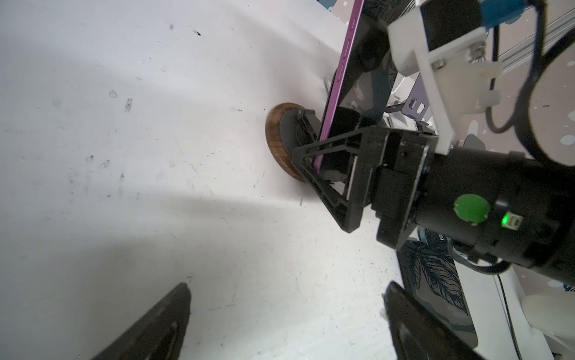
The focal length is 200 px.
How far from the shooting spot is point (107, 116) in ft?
0.44

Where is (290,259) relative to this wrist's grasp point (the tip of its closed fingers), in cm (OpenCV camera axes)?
(0.3, 1.6, 7.7)

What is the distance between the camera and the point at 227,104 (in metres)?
0.20

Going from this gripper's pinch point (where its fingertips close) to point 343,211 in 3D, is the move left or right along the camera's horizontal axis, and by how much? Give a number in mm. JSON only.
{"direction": "right", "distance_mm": 40}

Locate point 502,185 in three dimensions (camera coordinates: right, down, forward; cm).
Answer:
(11.2, 0.5, 10.4)

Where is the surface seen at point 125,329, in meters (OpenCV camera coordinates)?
(-0.084, 0.075, 0.105)

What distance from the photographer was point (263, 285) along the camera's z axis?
0.500ft

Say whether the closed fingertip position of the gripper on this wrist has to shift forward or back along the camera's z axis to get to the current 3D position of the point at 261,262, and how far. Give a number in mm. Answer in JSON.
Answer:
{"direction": "forward", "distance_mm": 63}

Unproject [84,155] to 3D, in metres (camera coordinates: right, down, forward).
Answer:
(-0.121, -0.011, 0.121)

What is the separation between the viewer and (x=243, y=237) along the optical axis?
0.16 metres

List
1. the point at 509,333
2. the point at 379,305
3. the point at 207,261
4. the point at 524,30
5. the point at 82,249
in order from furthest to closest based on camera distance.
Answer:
the point at 524,30, the point at 509,333, the point at 379,305, the point at 207,261, the point at 82,249

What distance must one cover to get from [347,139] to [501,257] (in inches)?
4.04

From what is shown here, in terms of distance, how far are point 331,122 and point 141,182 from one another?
0.14m

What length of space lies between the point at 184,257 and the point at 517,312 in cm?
66.5

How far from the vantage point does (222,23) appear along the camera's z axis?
0.766 feet

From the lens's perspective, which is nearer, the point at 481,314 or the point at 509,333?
the point at 481,314

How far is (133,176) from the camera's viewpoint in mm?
131

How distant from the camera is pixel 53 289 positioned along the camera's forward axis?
0.317ft

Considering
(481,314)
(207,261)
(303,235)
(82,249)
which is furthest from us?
(481,314)

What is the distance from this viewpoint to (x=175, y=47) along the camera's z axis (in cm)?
18.5

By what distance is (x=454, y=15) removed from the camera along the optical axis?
0.371 ft

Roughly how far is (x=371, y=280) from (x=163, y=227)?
0.678 ft

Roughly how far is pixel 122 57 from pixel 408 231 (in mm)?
236

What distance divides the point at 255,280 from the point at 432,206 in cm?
12.8

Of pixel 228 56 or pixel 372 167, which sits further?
pixel 228 56

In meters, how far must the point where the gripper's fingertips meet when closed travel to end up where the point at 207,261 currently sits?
0.07

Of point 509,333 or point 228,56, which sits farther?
point 509,333
